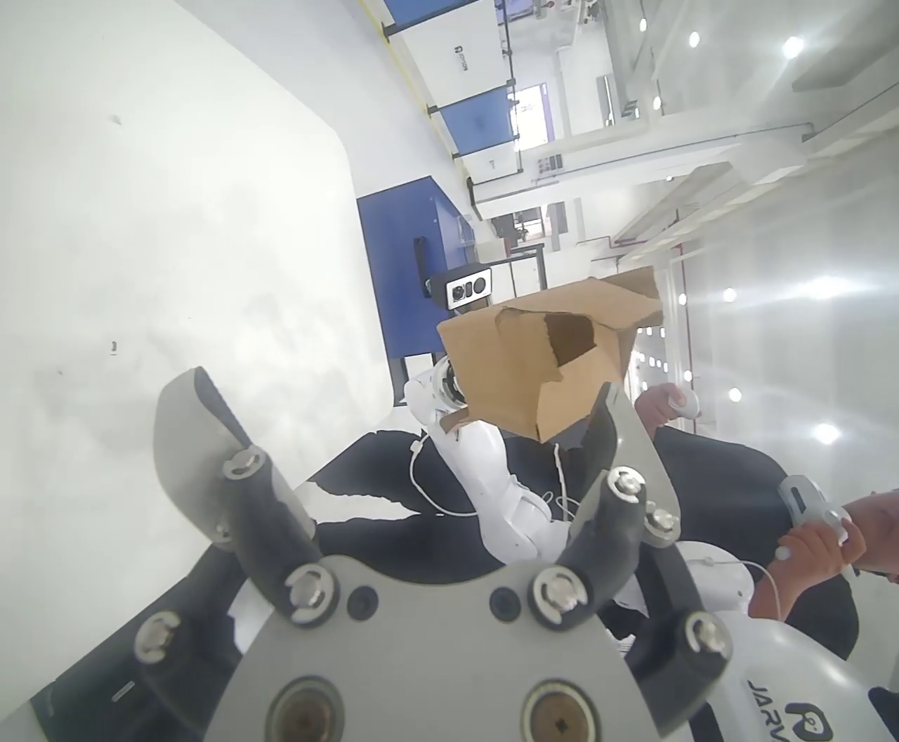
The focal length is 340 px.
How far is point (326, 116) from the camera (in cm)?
197.1
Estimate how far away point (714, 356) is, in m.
5.58
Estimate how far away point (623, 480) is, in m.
0.08
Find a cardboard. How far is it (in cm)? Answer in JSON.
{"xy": [532, 362], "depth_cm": 18.4}
